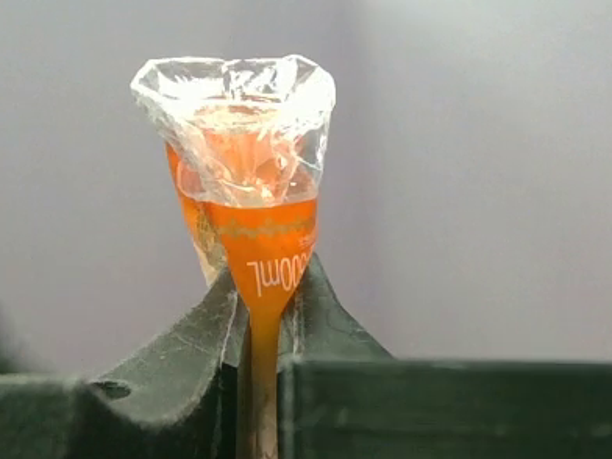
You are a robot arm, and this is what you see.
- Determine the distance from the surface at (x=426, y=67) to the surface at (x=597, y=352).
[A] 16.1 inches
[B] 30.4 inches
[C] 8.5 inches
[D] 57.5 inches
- A
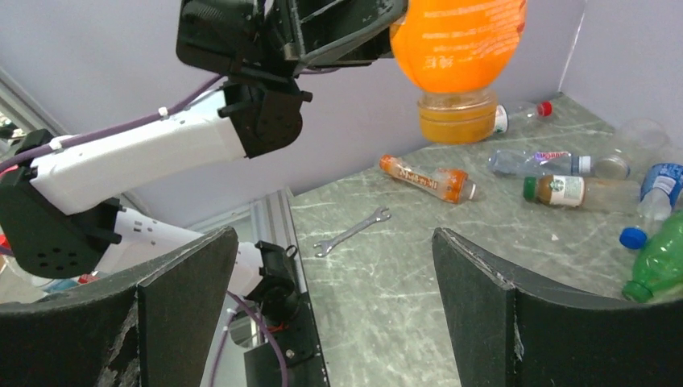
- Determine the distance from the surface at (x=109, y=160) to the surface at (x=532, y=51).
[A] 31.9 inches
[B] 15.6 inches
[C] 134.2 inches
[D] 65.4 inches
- A
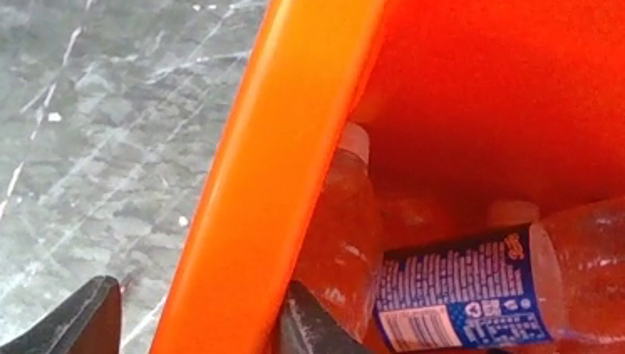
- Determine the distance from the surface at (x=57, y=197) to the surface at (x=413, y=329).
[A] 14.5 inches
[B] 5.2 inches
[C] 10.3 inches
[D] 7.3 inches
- C
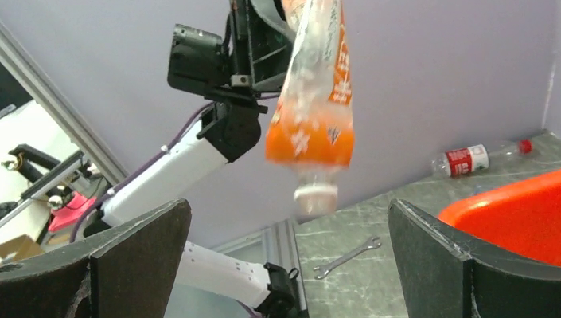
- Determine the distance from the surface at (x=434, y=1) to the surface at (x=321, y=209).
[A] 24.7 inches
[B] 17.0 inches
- A
